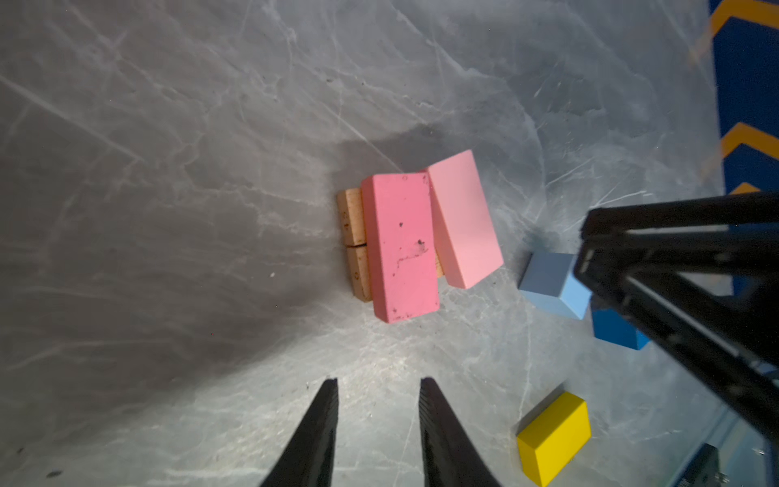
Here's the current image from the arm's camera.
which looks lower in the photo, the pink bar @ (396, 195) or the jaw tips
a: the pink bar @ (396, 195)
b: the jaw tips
b
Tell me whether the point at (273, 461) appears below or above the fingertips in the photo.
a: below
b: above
a
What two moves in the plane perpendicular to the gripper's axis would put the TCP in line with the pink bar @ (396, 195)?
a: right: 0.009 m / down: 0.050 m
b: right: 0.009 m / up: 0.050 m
b
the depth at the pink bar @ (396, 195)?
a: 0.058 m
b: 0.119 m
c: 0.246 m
b
